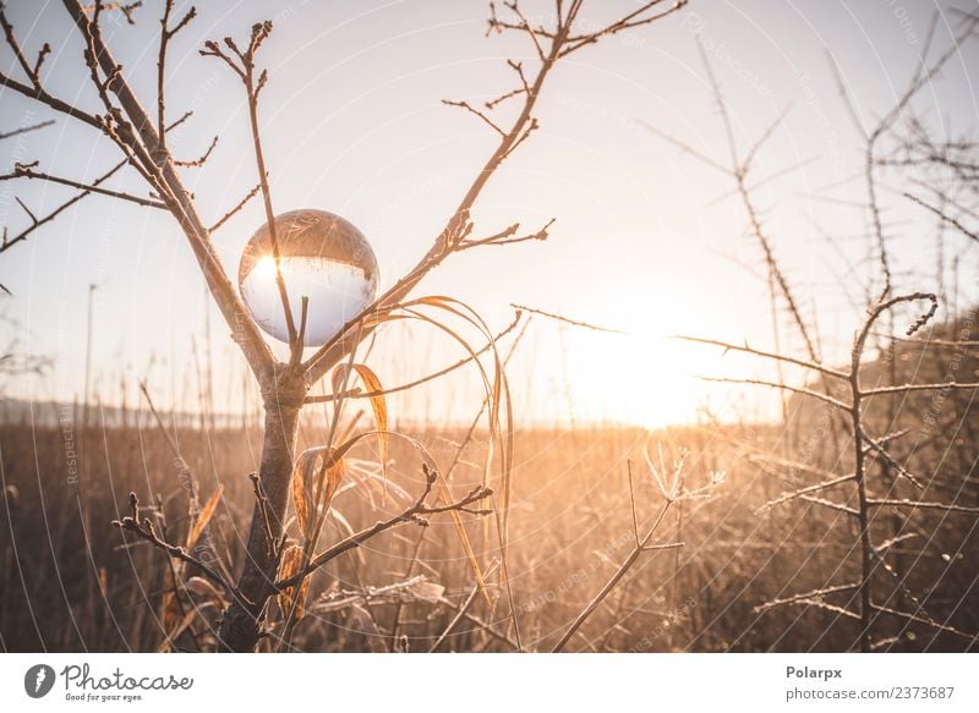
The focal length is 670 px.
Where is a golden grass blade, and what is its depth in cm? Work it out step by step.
Position in the image: (375, 405)
Opposite edges: (353, 365), (386, 494)
Size in the image = √((386 - 353)² + (494 - 365)²) = 133 px
Actual size ≈ 7.5 cm
Distance from the camera = focal length · actual size / size in the image = 670 · 7.5 / 133 = 37.8 cm
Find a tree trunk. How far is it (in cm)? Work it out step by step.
Position in the image: (277, 495)
Opposite edges: (240, 650), (291, 378)
Size in the image = √((291 - 240)² + (650 - 378)²) = 277 px
Actual size ≈ 15.4 cm
Distance from the camera = focal length · actual size / size in the image = 670 · 15.4 / 277 = 37.2 cm
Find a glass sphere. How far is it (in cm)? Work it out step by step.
Position in the image: (308, 274)
Opposite edges: (239, 289), (376, 258)
Size in the image = √((376 - 239)² + (289 - 258)²) = 140 px
Actual size ≈ 8.1 cm
Distance from the camera = focal length · actual size / size in the image = 670 · 8.1 / 140 = 38.8 cm
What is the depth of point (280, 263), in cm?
37.8
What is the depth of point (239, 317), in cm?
37.9
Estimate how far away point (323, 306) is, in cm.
38.7
